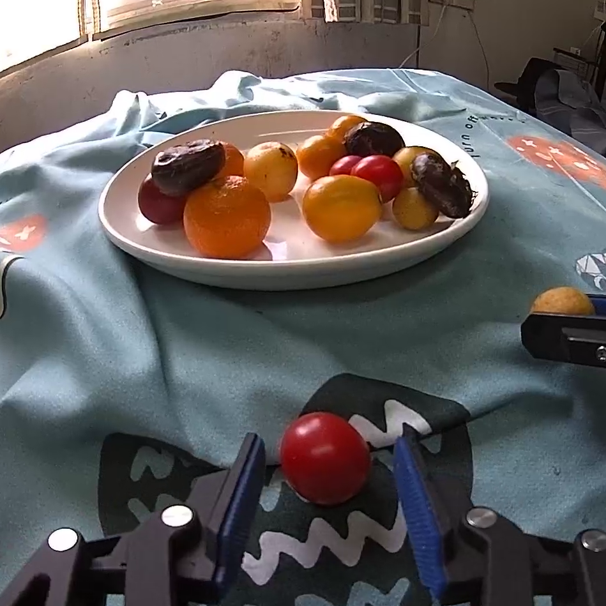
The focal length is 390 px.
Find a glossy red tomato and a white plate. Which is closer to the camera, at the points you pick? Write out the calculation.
Glossy red tomato: pixel (325, 460), depth ≈ 11.5 cm
White plate: pixel (294, 244), depth ≈ 21.2 cm
Comparison: 11.5 < 21.2
Closer: glossy red tomato
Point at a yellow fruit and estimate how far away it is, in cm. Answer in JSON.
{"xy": [272, 169], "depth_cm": 22.6}
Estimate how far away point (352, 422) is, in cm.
13.9
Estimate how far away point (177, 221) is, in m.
0.215
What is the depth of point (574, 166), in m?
0.313
